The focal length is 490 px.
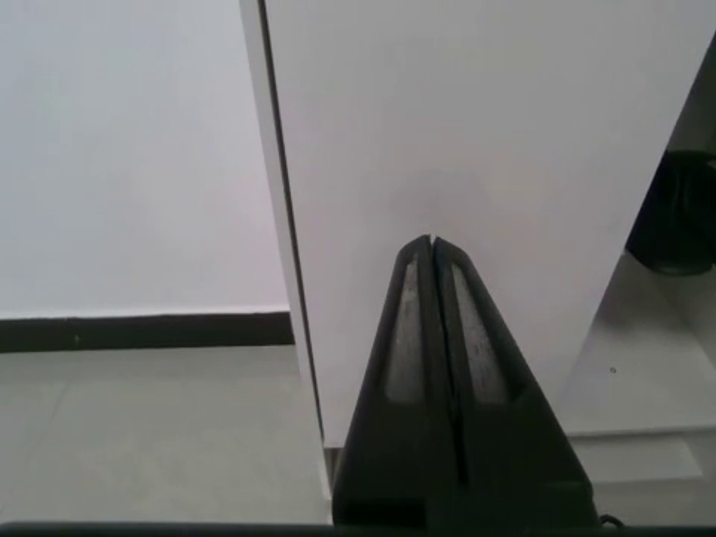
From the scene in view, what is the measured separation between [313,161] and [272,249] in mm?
393

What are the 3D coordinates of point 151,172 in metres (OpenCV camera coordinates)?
(-0.239, -0.112, 0.582)

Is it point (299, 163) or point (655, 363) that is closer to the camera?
point (299, 163)

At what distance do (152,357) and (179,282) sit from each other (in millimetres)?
149

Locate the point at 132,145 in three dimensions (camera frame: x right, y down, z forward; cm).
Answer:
(-25.1, -13.7, 56.0)

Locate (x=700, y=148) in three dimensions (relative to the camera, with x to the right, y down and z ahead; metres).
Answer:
(0.412, -0.145, 0.554)

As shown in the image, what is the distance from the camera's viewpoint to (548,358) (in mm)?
403

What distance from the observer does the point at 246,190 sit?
595 mm

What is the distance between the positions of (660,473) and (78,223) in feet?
2.613

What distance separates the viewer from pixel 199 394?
0.708m

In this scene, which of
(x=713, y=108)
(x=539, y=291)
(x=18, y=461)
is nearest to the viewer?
(x=539, y=291)

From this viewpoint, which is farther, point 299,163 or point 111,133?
point 111,133

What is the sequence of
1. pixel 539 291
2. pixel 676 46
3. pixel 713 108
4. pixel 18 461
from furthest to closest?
pixel 18 461 > pixel 713 108 > pixel 539 291 > pixel 676 46

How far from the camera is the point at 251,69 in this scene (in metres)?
0.237

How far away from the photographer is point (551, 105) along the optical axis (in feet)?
0.840

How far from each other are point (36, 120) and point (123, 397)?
38.1cm

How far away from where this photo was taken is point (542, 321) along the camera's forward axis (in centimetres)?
37.1

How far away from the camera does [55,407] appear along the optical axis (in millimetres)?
704

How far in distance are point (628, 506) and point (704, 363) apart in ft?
0.654

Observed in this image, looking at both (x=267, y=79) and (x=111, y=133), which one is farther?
(x=111, y=133)

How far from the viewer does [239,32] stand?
1.567 ft

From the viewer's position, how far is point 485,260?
0.325 m

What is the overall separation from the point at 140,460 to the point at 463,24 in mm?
643
